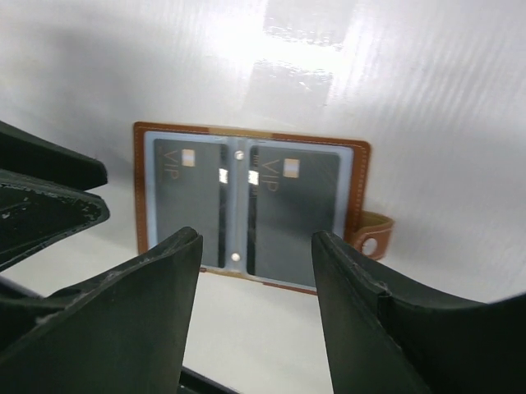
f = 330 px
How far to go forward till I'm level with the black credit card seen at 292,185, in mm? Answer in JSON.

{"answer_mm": 51}

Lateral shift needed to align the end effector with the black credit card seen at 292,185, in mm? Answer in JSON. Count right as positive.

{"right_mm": 20}

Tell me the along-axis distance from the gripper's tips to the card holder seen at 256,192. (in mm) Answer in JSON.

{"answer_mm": 51}

